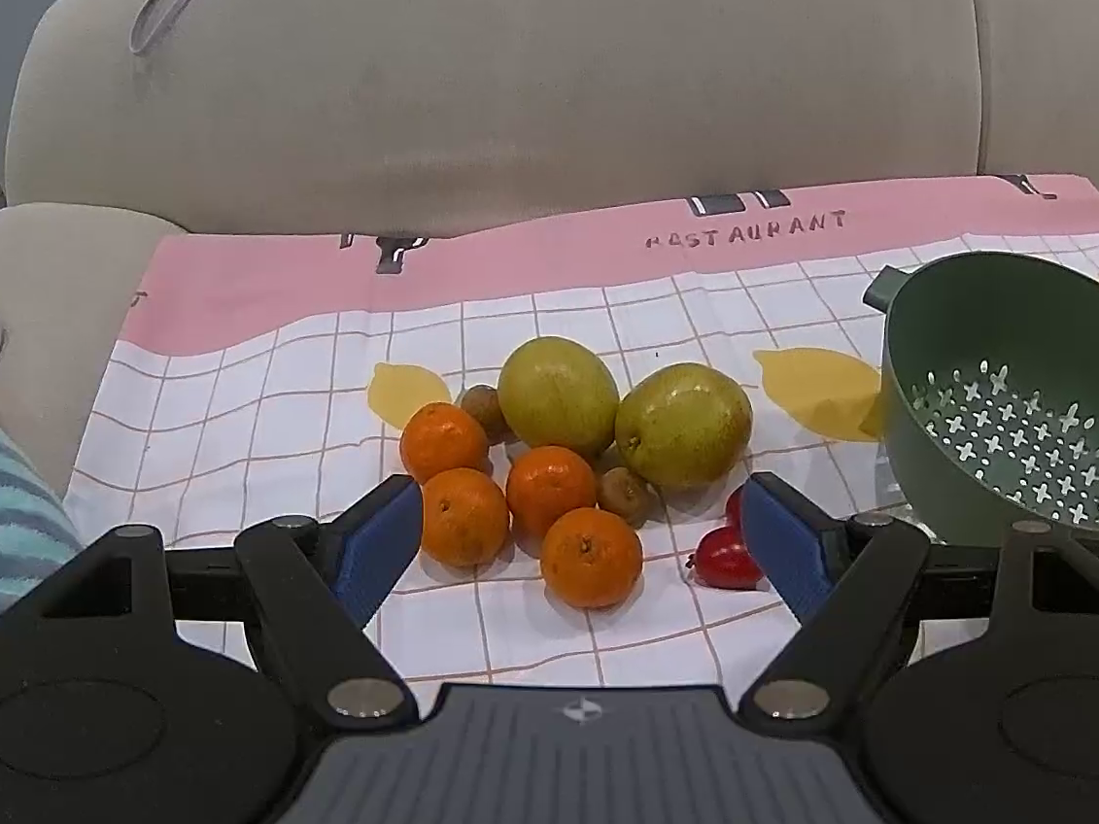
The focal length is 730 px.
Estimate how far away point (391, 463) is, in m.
0.378
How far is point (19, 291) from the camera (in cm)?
45.1
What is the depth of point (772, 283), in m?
0.491
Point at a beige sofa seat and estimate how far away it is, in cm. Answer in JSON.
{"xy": [55, 273], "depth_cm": 47.9}
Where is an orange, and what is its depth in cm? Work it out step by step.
Position in the image: (590, 558)
Edges: (540, 558), (641, 558)
Apparent size = 641 - 540 = 101 px
True size ≈ 4.4 cm
Depth = focal length * true size / apparent size = 730 * 4.4 / 101 = 31.8 cm
